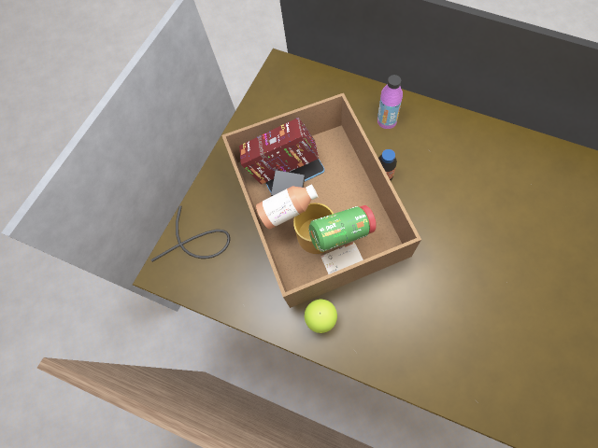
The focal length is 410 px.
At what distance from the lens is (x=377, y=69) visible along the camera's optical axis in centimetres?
120.5

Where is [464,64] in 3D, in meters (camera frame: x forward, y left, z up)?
(1.047, -0.441, 0.424)

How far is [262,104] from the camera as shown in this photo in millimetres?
1112

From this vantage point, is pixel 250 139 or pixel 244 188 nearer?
pixel 244 188

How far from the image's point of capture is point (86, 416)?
5.508 ft

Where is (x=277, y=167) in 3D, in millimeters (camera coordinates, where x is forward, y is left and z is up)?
(962, 50, 132)

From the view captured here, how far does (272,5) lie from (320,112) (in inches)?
69.85

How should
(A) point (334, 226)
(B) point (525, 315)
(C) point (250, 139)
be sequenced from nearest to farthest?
(A) point (334, 226)
(B) point (525, 315)
(C) point (250, 139)

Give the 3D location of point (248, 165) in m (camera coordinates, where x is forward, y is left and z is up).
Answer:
(0.944, 0.115, 0.133)

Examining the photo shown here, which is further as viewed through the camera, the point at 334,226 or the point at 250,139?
the point at 250,139

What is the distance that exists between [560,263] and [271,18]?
2.11m

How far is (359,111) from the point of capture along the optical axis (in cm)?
107.8

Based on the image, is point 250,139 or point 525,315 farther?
point 250,139

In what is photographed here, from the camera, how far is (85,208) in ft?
3.55

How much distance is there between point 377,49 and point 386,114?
0.858 ft

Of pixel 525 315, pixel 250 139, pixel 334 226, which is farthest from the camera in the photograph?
pixel 250 139

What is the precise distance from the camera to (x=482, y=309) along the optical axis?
861mm

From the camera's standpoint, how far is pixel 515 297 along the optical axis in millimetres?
863

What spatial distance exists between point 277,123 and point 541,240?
2.220 ft

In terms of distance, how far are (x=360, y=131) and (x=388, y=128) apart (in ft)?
0.54

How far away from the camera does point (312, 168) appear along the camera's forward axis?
1.01 meters

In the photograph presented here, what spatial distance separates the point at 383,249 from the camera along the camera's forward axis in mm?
929

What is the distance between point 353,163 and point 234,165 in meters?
0.30
